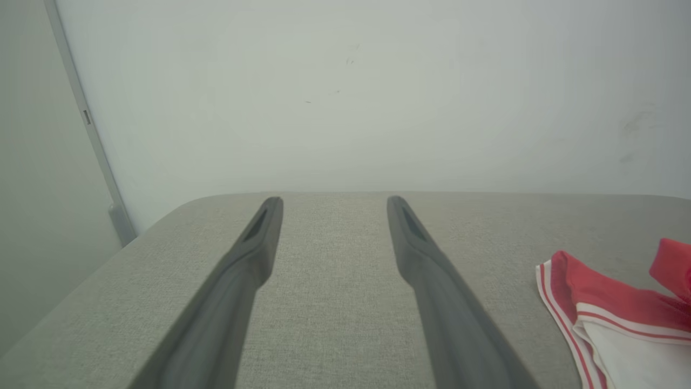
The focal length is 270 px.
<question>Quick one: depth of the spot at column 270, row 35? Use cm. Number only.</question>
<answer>60.0</answer>
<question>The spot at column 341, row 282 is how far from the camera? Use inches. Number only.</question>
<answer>11.8</answer>
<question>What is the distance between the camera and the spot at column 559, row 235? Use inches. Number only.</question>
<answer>14.6</answer>
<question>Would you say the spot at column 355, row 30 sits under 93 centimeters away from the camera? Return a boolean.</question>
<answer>True</answer>
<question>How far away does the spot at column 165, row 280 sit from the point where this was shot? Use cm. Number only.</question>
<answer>31.8</answer>
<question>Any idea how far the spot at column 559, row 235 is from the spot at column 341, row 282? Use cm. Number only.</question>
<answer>32.0</answer>
